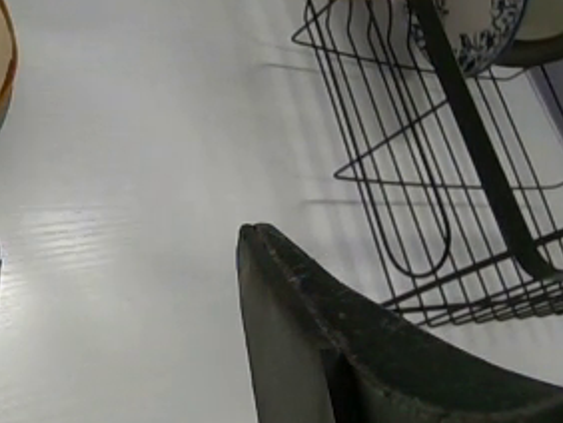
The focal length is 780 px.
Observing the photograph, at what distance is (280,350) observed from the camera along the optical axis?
10.9 cm

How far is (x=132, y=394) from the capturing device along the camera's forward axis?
425 millimetres

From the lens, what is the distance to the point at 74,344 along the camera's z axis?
16.26 inches

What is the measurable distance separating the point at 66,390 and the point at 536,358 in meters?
0.42

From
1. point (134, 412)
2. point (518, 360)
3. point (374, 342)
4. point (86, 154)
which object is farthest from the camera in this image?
point (518, 360)

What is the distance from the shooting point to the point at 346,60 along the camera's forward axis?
2.231 ft

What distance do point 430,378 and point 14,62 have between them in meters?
0.38

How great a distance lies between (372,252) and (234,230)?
0.413 ft

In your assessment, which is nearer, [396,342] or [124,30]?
[396,342]

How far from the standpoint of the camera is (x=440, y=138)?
0.72 meters

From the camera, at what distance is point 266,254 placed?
0.13 meters

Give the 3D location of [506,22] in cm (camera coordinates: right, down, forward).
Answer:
(16.7, -14.3, 61.6)

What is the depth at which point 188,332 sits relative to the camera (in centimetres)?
46.4

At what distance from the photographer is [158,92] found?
525mm

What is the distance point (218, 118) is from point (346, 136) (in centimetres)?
12.7

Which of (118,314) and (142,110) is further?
(142,110)

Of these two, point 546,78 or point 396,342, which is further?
point 546,78

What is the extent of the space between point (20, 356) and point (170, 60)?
24.5 cm

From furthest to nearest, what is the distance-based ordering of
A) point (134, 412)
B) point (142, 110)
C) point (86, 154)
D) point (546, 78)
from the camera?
1. point (546, 78)
2. point (142, 110)
3. point (86, 154)
4. point (134, 412)

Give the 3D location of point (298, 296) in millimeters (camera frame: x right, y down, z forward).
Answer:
(2, 11, 106)

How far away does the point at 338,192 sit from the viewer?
60.2 centimetres

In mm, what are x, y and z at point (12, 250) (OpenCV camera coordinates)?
(-145, 22, 410)

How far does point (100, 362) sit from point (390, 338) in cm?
35.0
